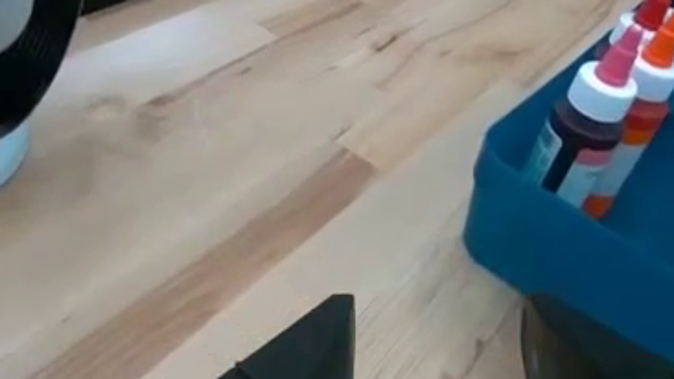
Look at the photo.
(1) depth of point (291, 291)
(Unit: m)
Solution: Approximately 0.273m.
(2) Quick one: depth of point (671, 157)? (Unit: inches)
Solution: Approximately 15.2in.
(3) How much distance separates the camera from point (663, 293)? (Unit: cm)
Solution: Approximately 22.5cm.
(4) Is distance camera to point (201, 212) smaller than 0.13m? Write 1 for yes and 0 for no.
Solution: 0
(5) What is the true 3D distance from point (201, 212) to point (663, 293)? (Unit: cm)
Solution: Approximately 21.2cm.
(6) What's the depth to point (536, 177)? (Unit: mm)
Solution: Approximately 283mm.
